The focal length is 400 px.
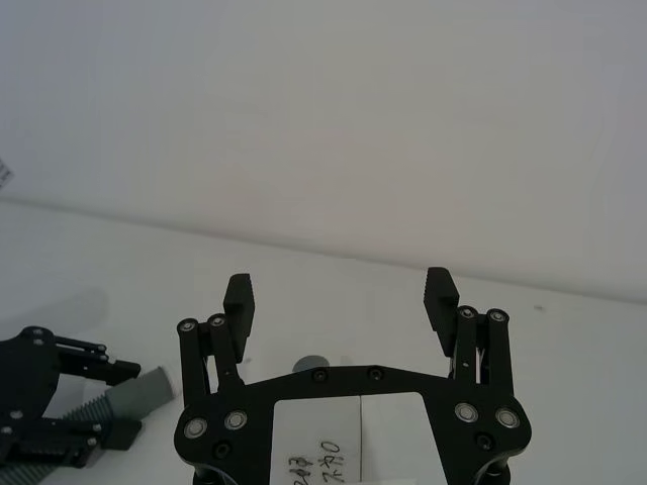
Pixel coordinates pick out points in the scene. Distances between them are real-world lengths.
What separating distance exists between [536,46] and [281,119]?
0.224 metres

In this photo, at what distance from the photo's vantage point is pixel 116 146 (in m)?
0.442

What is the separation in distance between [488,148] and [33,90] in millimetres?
472

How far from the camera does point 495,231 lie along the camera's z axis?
39.7cm

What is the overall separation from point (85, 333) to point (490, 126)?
0.387 meters

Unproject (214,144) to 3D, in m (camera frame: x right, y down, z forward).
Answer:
(-0.116, -0.102, 0.414)

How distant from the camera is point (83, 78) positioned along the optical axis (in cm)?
40.4

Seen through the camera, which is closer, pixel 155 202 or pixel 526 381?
pixel 526 381

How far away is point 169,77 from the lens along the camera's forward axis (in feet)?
1.245

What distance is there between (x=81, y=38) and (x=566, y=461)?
0.530 metres

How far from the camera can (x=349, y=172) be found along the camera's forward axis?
1.322 feet

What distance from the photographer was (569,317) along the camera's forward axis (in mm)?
374

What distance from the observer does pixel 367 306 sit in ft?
1.273

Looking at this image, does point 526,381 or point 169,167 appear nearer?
point 526,381

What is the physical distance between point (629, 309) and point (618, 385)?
0.117 meters

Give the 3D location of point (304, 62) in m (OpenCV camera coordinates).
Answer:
(-0.018, -0.159, 0.349)

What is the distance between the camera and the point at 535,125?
341 mm

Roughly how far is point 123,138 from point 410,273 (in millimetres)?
348

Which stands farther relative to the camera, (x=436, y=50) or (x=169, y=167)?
(x=169, y=167)

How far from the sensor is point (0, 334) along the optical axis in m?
0.317

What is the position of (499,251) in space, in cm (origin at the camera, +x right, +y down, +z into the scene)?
(17.8, 0.9, 40.4)
